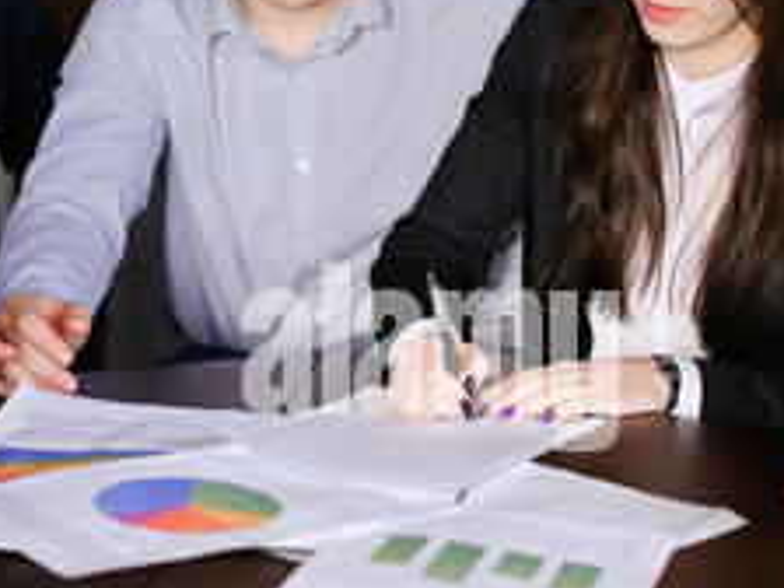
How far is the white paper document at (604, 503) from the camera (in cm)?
135.4
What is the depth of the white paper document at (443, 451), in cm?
148.2
